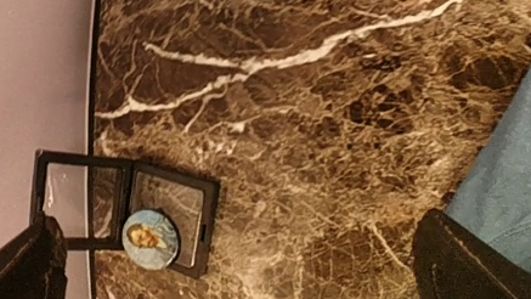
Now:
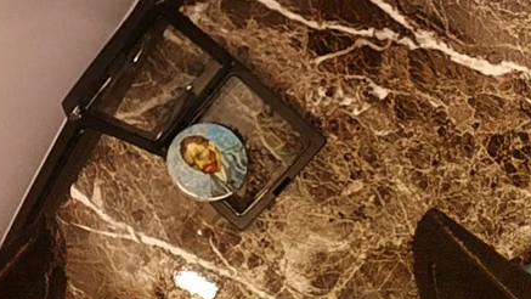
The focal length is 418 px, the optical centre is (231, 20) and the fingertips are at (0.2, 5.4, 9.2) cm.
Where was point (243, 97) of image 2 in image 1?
[154, 182]
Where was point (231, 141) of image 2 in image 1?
[154, 217]
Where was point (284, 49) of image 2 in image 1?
[162, 133]
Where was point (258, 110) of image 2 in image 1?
[168, 186]
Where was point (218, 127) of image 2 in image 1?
[142, 211]
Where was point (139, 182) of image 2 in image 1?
[129, 275]
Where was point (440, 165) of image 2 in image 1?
[317, 156]
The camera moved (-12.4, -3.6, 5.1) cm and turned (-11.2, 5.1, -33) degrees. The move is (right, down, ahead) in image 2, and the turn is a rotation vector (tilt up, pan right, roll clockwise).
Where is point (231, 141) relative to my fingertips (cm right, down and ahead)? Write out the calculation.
Same point in image 1: (154, 217)
Lens distortion: too large to triangulate
Depth ~ 21.6 cm
Right of the camera = (x - centre x) * depth / focal length = (231 - 231) * 21.6 / 418 = 0.0 cm
Down from the camera = (y - centre y) * depth / focal length = (141 - 20) * 21.6 / 418 = 6.3 cm
From the fingertips = (right, down, depth) - fingertips = (0.0, 6.3, 21.6) - (0.2, 5.4, 9.2) = (-0.2, 0.9, 12.4) cm
If I closed now, would that point be between the fingertips? no
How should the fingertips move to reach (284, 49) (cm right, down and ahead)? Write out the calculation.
Same point in image 1: (162, 133)
Lens distortion: small
With the camera's turn undone = (162, 133) rotated by (11.2, -5.1, 33) degrees = (99, -11)
Disparity in x = 99 - 284 = -185 px
Pixels from centre = 99 - 231 = -132 px
Depth = (focal length * move right - pixels from centre * move ahead) / disparity = (418 * (-12.4) - (-132) * 5.1) / (-185) = (-5183.2 - (-673.2)) / (-185) = -4510 / (-185) = 24.4 cm
Right of the camera = (x - centre x) * depth / focal length = (284 - 231) * 24.4 / 418 = 3.1 cm
Down from the camera = (y - centre y) * depth / focal length = (49 - 20) * 24.4 / 418 = 1.7 cm
From the fingertips = (right, down, depth) - fingertips = (3.1, 1.7, 24.4) - (0.2, 5.4, 9.2) = (2.9, -3.7, 15.2) cm
If I closed now, would that point be between the fingertips? no
